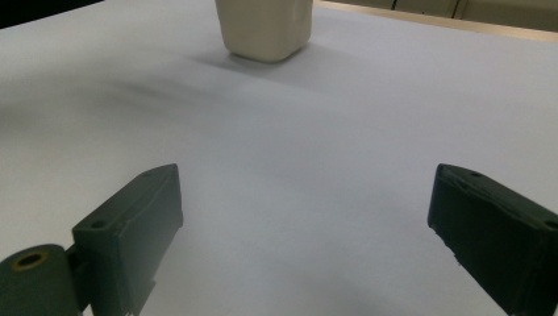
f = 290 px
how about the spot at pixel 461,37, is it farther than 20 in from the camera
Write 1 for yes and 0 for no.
0
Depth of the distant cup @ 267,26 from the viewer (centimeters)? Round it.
I'd estimate 27 cm.
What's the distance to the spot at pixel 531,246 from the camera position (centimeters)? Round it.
Looks like 6 cm.
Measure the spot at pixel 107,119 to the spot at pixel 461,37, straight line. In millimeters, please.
Around 378 mm.
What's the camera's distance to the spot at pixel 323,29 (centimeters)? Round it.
It's about 36 cm away.
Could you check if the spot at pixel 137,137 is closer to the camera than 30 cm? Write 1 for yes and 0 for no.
1
